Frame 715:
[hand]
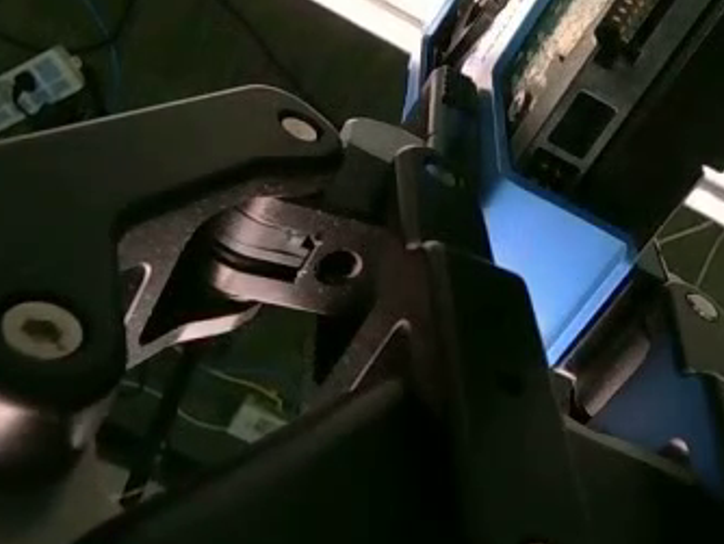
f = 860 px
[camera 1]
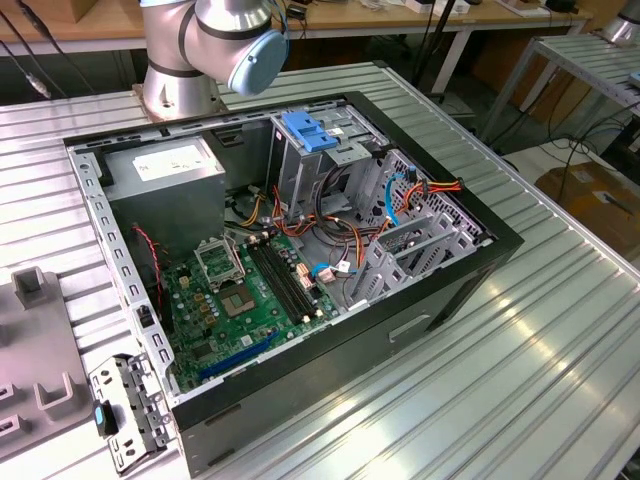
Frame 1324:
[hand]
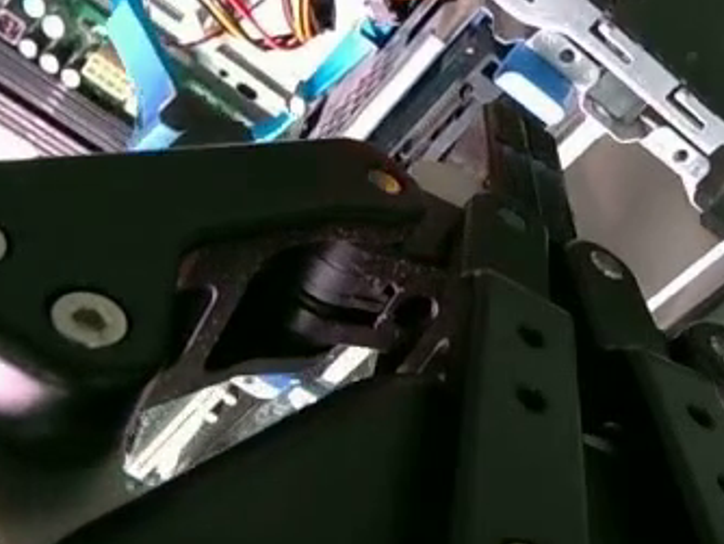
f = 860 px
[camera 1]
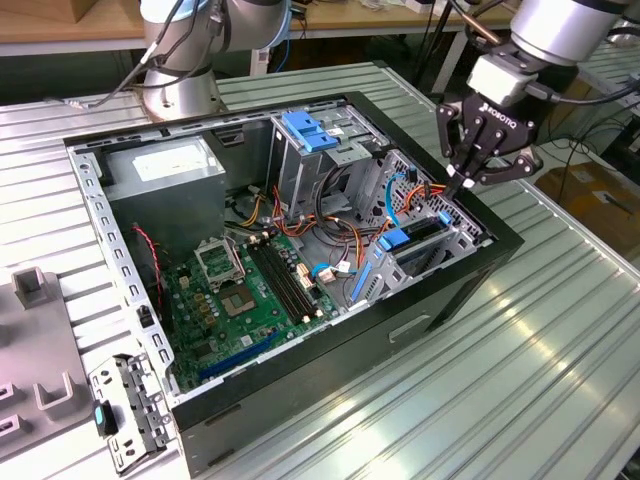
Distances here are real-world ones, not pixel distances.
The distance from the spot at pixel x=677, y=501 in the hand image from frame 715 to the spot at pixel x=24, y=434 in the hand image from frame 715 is 6.3 centimetres.
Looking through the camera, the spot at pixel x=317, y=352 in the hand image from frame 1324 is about 11.3 centimetres away.
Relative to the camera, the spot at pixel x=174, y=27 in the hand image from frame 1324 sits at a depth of 34.3 centimetres.
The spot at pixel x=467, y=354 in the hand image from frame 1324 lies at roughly 8.8 centimetres from the camera.
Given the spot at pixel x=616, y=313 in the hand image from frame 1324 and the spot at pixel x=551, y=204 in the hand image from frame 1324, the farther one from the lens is the spot at pixel x=551, y=204 in the hand image from frame 1324.
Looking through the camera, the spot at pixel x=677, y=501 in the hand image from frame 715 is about 8.9 centimetres away.
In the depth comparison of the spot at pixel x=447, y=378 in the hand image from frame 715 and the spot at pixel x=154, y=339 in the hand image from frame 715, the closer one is the spot at pixel x=447, y=378 in the hand image from frame 715.
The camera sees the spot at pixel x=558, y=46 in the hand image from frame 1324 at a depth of 17.5 centimetres.
